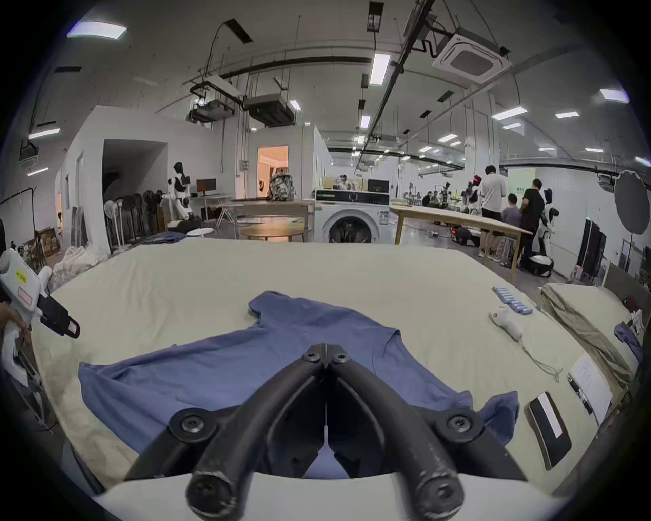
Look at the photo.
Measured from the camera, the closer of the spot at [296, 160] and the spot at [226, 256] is the spot at [226, 256].
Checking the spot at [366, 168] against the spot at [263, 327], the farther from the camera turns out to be the spot at [366, 168].
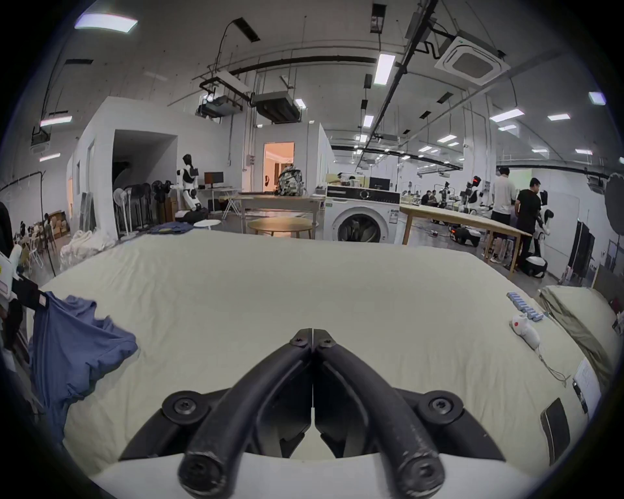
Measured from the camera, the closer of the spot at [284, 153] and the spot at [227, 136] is the spot at [227, 136].
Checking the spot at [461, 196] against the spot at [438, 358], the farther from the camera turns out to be the spot at [461, 196].
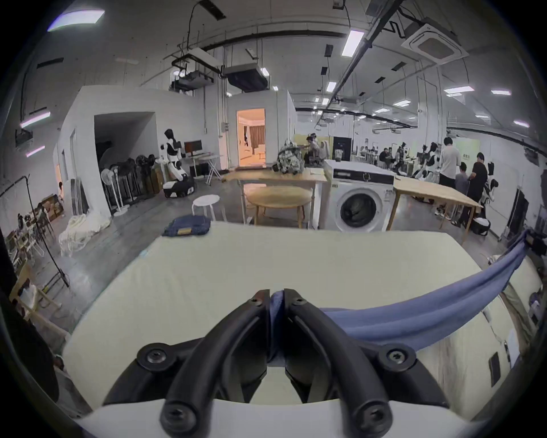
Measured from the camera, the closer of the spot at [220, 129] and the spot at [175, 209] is the spot at [175, 209].
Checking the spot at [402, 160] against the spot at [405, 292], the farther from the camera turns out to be the spot at [402, 160].
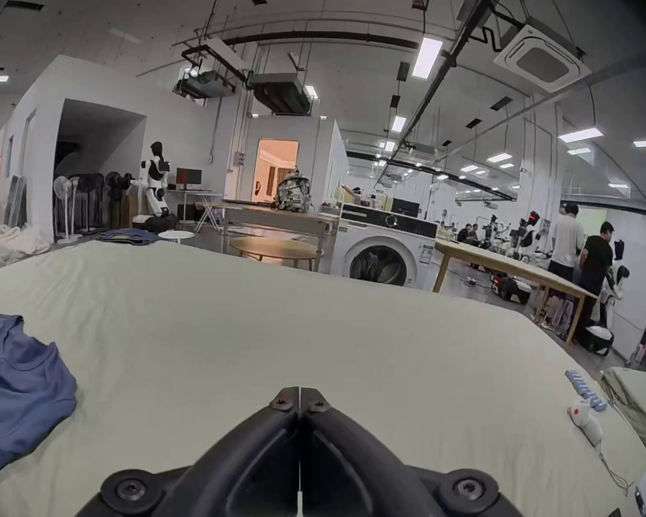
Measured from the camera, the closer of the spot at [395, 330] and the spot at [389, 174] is the spot at [395, 330].
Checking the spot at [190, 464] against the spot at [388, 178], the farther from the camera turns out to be the spot at [388, 178].
